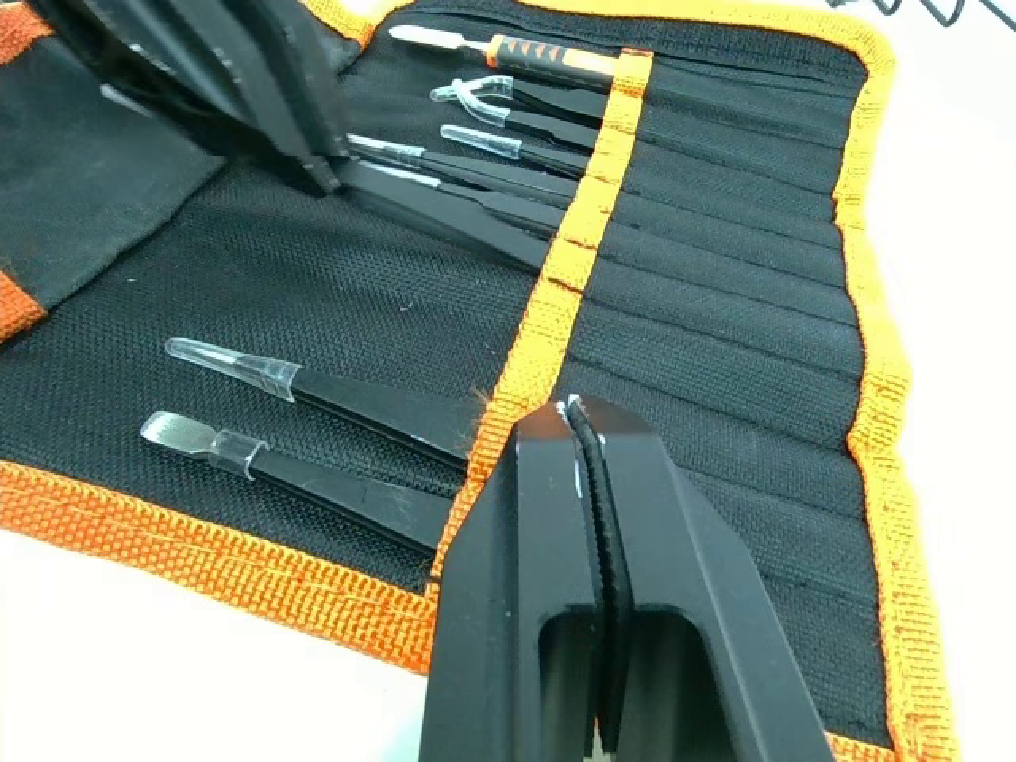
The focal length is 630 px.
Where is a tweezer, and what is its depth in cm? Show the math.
Pixel: (548, 127)
Endpoints: (457, 95), (594, 145)
Size in the image = √((594 − 457)² + (145 − 95)²) = 146 px
Physical size ≈ 4.5 cm
Depth = focal length × physical size ÷ size in the image = 630 × 4.5 ÷ 146 = 19.4 cm
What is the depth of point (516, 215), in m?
0.153
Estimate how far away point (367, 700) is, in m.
0.091
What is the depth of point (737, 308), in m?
0.134
